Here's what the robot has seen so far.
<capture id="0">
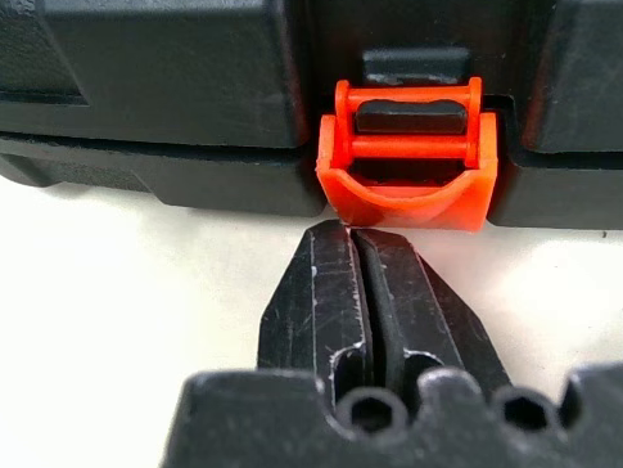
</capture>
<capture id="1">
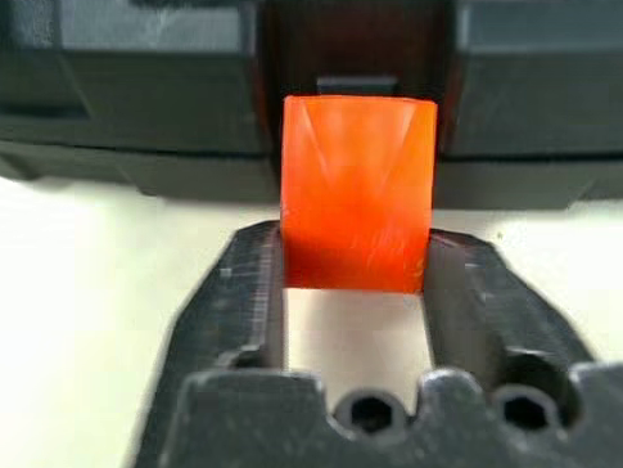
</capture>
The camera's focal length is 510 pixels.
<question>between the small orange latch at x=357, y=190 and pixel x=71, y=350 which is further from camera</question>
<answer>pixel x=71, y=350</answer>
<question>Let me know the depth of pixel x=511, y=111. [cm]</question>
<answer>9.4 centimeters</answer>
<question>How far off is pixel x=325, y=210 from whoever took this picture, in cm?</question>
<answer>9.2 centimeters</answer>
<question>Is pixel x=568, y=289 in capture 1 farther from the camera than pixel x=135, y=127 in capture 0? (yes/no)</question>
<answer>yes</answer>
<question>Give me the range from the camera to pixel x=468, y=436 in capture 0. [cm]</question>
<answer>5.0 centimeters</answer>
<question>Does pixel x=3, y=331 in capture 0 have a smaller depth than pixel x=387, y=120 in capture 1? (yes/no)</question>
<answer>no</answer>
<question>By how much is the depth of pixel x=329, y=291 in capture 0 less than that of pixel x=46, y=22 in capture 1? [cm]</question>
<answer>2.3 centimeters</answer>
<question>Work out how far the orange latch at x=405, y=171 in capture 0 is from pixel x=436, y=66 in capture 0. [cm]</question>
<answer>1.6 centimeters</answer>
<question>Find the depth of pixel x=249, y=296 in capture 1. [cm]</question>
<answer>7.3 centimeters</answer>
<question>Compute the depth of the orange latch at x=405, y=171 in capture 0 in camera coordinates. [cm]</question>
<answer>7.8 centimeters</answer>
